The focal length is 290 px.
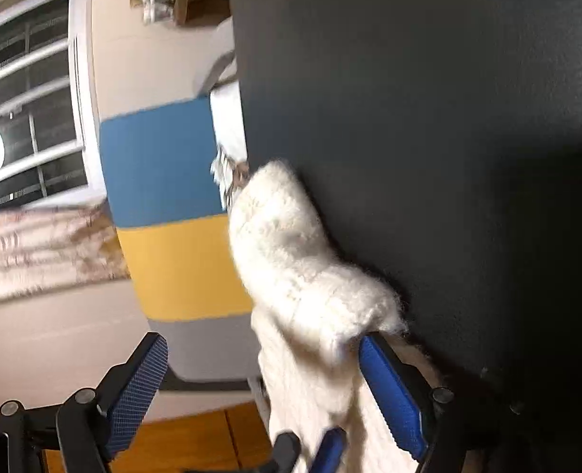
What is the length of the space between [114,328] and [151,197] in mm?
787

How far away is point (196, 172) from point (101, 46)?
74.7cm

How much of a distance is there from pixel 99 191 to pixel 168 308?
605mm

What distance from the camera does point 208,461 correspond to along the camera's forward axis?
3.996 ft

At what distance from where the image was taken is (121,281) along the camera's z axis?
1.146 metres

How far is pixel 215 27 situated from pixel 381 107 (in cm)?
121.9

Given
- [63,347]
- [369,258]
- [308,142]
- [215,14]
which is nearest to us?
[369,258]

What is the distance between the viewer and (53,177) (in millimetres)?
1009

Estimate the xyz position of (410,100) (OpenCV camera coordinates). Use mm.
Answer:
(42, -48, 88)

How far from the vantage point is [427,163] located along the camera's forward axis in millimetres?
90

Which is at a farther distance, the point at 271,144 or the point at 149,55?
the point at 149,55

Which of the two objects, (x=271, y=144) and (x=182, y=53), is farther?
(x=182, y=53)

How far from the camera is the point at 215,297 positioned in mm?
1020

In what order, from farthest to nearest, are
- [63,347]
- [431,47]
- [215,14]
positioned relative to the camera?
[63,347]
[215,14]
[431,47]

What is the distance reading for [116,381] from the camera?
6.8 cm

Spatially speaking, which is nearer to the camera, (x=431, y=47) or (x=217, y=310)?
(x=431, y=47)

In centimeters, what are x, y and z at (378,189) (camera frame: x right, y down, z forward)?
(3.8, -2.0, 12.2)

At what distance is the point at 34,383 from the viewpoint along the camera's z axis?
107.4cm

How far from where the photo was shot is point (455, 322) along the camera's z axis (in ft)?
0.290

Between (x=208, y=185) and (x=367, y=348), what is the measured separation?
85.2 cm

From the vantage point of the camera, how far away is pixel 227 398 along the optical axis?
5.205ft

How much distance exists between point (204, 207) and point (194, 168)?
5.26 inches

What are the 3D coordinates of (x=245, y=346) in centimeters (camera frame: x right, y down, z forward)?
(-18.1, 44.8, 112.4)
